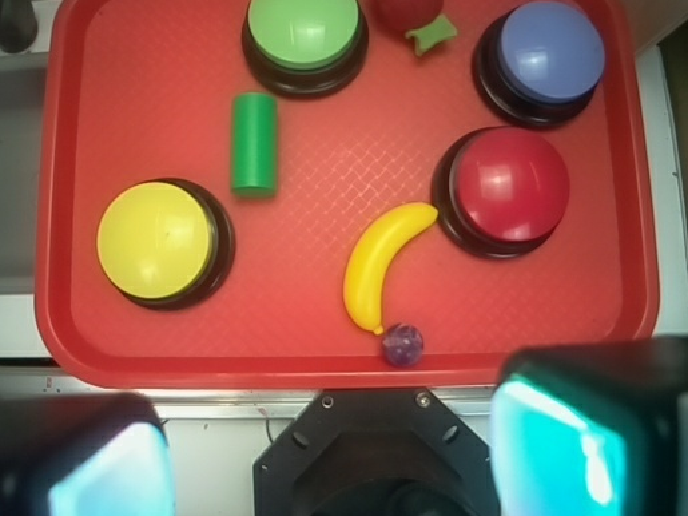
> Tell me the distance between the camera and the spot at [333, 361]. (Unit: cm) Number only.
28.6
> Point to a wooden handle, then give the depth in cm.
not in the image
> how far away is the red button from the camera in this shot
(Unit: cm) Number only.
26.6
